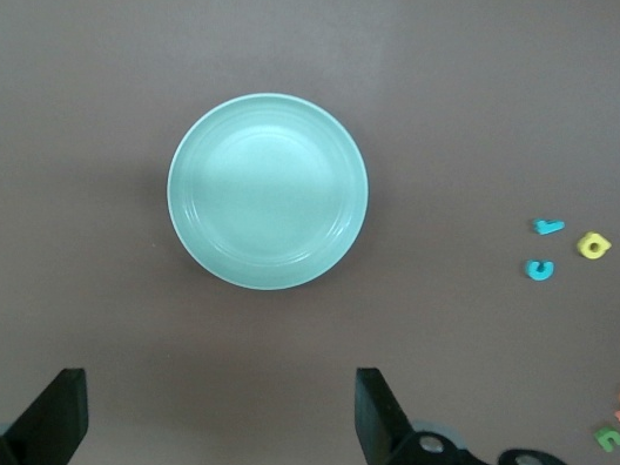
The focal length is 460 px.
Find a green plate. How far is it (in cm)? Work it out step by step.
Location: (267, 186)
Edges: (168, 191), (366, 191)
Size in the image = 366 - 168 = 198 px
Actual size: about 19.6 cm
Distance from the camera = focal length * actual size / size in the image = 460 * 19.6 / 198 = 45.5 cm
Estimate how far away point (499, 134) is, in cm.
45.7
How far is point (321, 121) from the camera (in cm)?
43.6
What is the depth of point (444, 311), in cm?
49.9
